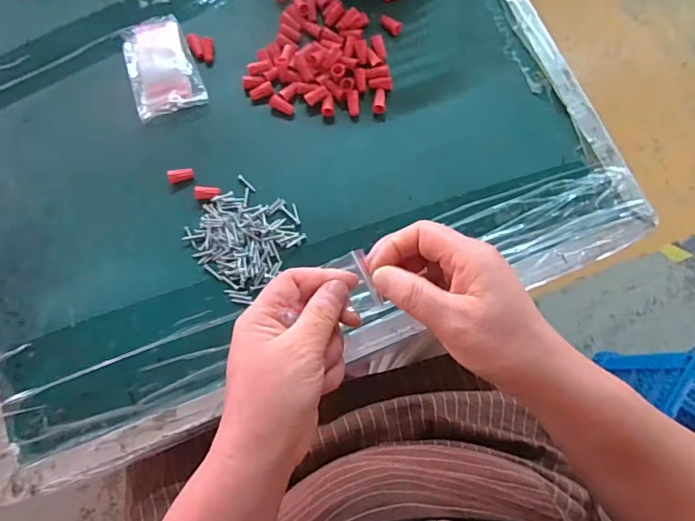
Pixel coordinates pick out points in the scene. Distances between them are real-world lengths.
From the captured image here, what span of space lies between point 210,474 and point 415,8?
18.37 inches

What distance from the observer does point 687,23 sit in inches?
54.37

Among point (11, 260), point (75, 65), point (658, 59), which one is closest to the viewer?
point (11, 260)

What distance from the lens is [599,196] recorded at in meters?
0.441

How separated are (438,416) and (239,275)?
0.209 metres

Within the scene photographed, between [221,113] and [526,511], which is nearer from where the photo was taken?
[526,511]

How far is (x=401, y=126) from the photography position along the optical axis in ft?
1.503

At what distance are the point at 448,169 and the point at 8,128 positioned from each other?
425mm

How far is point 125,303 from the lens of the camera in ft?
1.352

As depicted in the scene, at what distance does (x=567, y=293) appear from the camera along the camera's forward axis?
122.6 cm

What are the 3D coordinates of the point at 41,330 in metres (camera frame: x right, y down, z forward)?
(-0.265, 0.060, 0.410)

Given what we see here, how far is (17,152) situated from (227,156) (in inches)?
8.04

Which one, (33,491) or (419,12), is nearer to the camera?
(33,491)

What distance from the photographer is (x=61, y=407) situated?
396 mm

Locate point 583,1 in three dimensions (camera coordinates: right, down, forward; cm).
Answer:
(70.8, -77.9, 144.2)

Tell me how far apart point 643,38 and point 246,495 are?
1560 millimetres

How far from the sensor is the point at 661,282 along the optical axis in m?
1.229

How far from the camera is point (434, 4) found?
1.622 ft

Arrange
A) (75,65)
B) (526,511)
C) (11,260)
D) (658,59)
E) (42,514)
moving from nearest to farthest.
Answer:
(526,511) < (11,260) < (75,65) < (42,514) < (658,59)

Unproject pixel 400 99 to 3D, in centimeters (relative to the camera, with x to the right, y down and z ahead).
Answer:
(5.1, -15.7, 46.3)

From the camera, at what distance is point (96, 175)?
0.439 meters

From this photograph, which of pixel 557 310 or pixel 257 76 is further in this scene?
pixel 557 310

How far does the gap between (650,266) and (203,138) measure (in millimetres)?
1194
